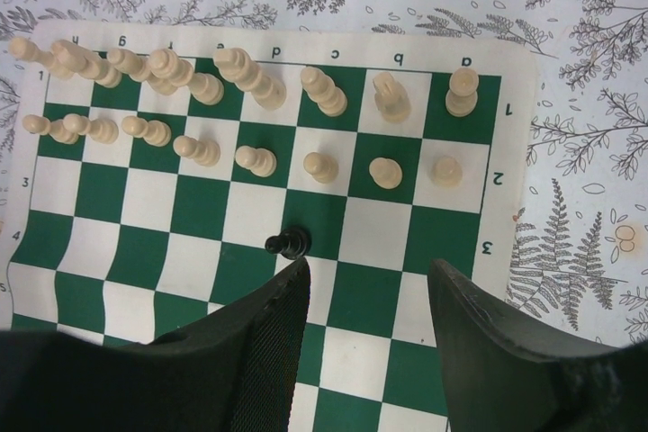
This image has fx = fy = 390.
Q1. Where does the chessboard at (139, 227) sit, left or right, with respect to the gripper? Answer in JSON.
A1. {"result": "left"}

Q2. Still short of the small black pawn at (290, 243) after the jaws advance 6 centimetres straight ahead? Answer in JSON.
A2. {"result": false}

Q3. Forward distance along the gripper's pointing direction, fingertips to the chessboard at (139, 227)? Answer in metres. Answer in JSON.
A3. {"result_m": 0.073}

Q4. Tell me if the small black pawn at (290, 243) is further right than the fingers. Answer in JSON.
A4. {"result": false}

